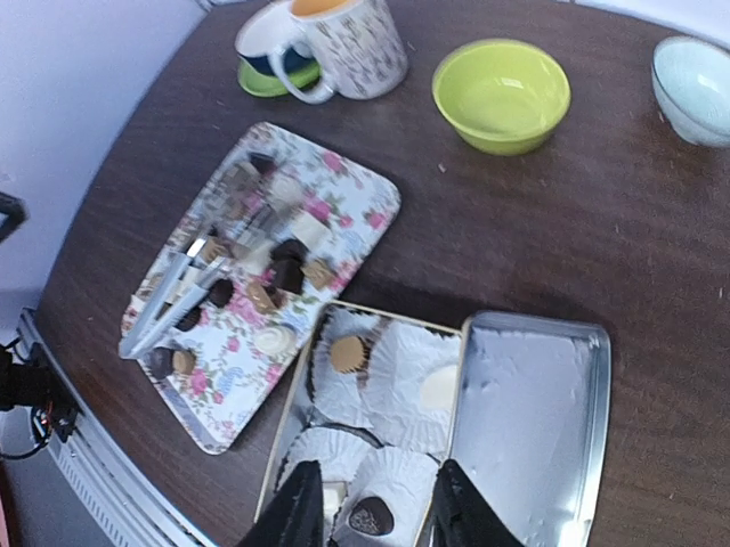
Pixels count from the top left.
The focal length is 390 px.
Prompt: Say the depth of pixel (128, 373). I need it in mm. Number only.
Response: 385

Prompt: Estimate the distance that separates pixel (128, 373) and pixel (391, 408). I need it in mm. Number only.
Response: 322

Prompt: Which would the camera see as farther away: pixel (280, 258) or pixel (81, 319)?
Response: pixel (81, 319)

